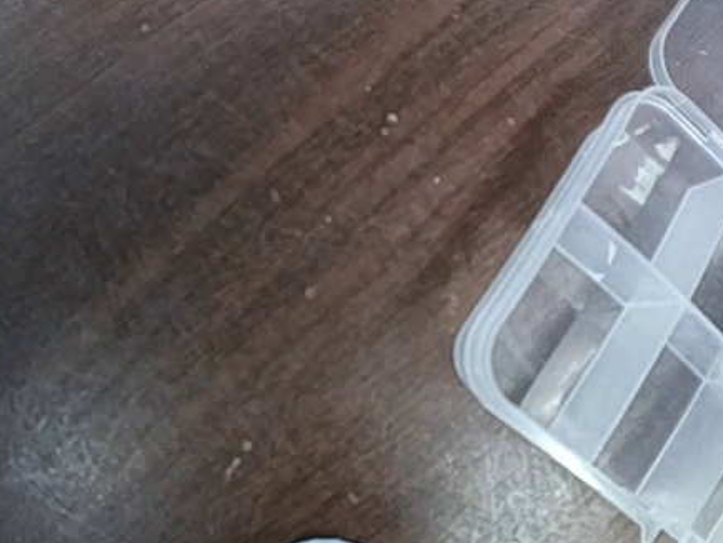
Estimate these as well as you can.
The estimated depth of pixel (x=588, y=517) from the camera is 96 millimeters.
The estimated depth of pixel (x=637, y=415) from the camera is 96 millimeters.
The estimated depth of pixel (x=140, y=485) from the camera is 90 millimeters.
